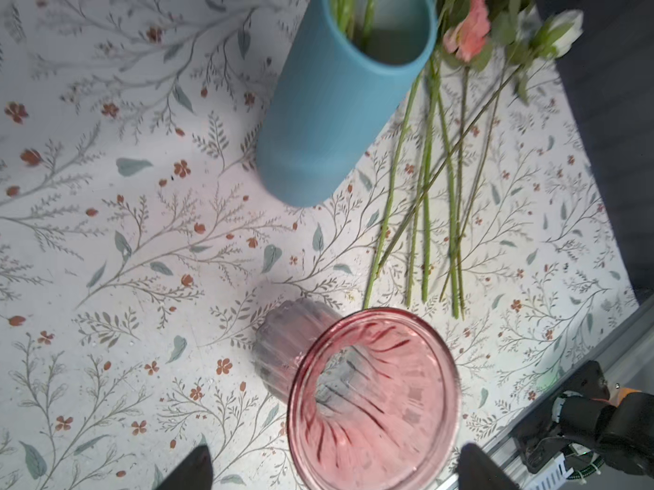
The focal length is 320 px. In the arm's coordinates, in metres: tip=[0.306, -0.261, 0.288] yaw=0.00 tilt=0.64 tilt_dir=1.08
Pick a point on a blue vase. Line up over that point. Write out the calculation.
Blue vase: at (342, 88)
Going straight down, the gripper lands at: (295, 407)
Gap right in the picture ≈ 0.029 m
Gap up in the picture ≈ 0.162 m
Picture right, in the arm's axes = (cos(yaw), sin(yaw)) = (cos(0.00), sin(0.00)) = (1.000, 0.000)
Picture up, in the arm's axes = (-sin(yaw), cos(yaw)) = (0.000, 1.000)
Move = gap right × picture right + gap up × picture up = 0.029 × (1.000, 0.000) + 0.162 × (0.000, 1.000) = (0.029, 0.162) m
New position = tip + move = (0.306, -0.261) + (0.029, 0.162) = (0.335, -0.099) m
Length of the move = √(0.029² + 0.162²) = 0.165 m
Lined up to begin with (within 0.02 m)? 0.165 ≥ 0.02, so no
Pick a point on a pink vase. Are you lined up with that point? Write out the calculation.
Pink vase: at (379, 466)
Going straight down, the gripper lands at: (295, 407)
Gap right in the picture ≈ 0.053 m
Gap up in the picture ≈ -0.041 m
Picture right, in the arm's axes = (cos(yaw), sin(yaw)) = (cos(0.00), sin(0.00)) = (1.000, 0.000)
Picture up, in the arm's axes = (-sin(yaw), cos(yaw)) = (0.000, 1.000)
Move = gap right × picture right + gap up × picture up = 0.053 × (1.000, 0.000) + (-0.041) × (0.000, 1.000) = (0.053, -0.041) m
New position = tip + move = (0.306, -0.261) + (0.053, -0.041) = (0.359, -0.302) m
Length of the move = √(0.053² + (-0.041)²) = 0.067 m
Lined up (within 0.02 m)? 0.067 ≥ 0.02, so no
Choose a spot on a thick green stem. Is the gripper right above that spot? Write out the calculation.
Thick green stem: at (404, 127)
Going straight down, the gripper lands at: (295, 407)
Gap right in the picture ≈ 0.182 m
Gap up in the picture ≈ 0.261 m
Picture right, in the arm's axes = (cos(yaw), sin(yaw)) = (cos(0.00), sin(0.00)) = (1.000, 0.000)
Picture up, in the arm's axes = (-sin(yaw), cos(yaw)) = (0.000, 1.000)
Move = gap right × picture right + gap up × picture up = 0.182 × (1.000, 0.000) + 0.261 × (0.000, 1.000) = (0.182, 0.261) m
New position = tip + move = (0.306, -0.261) + (0.182, 0.261) = (0.488, 0.000) m
Length of the move = √(0.182² + 0.261²) = 0.318 m
Lined up (within 0.02 m)? 0.318 ≥ 0.02, so no
